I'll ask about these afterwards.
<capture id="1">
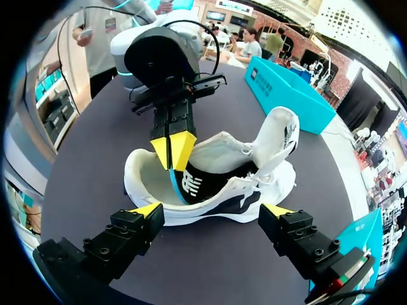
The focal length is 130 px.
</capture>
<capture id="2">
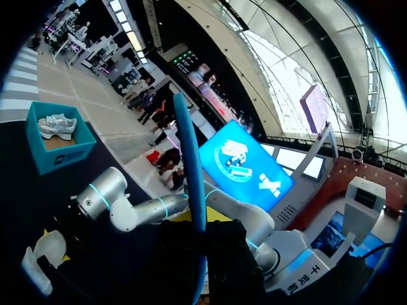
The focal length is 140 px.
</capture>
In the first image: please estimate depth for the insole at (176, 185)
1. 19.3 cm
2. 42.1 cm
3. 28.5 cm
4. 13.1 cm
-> 4
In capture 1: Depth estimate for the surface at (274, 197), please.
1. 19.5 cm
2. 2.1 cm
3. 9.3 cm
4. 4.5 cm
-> 1
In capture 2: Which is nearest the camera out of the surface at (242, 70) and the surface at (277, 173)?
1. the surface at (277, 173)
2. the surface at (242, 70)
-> 1
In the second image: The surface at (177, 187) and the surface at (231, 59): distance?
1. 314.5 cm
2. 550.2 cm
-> 2
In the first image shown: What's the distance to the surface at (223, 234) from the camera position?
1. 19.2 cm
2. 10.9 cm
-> 1
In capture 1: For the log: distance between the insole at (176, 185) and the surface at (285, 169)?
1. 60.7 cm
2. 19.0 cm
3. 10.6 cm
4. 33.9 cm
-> 2
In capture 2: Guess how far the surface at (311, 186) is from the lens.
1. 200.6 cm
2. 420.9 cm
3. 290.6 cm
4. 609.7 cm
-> 1
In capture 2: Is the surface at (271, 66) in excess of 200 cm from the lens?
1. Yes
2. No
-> 1
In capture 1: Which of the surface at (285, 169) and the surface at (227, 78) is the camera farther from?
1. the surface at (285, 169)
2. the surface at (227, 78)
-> 2
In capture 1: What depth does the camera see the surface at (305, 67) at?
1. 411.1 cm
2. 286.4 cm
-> 1
